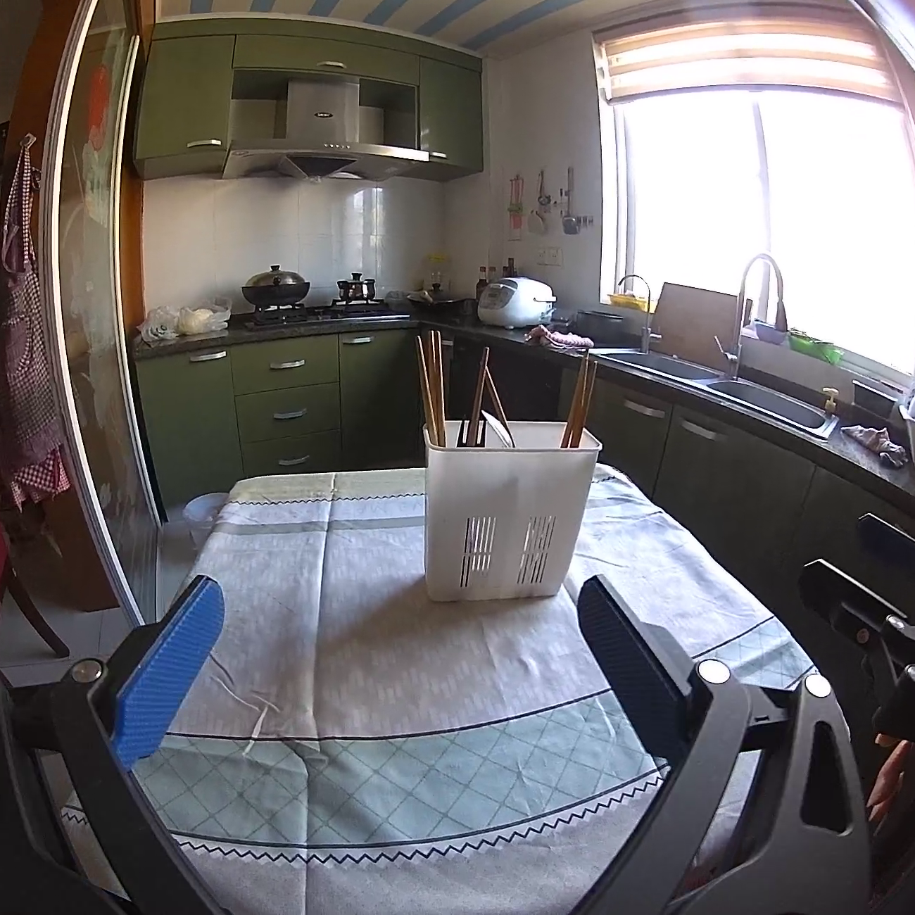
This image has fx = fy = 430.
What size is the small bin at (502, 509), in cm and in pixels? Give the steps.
Real size ≈ 16.2 cm
Opposite edges: (512, 422), (513, 597)
Size in the image = √((513 − 512)² + (597 − 422)²) = 175 px
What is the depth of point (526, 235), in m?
1.89
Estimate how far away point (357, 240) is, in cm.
216.4
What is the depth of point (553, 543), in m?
0.36
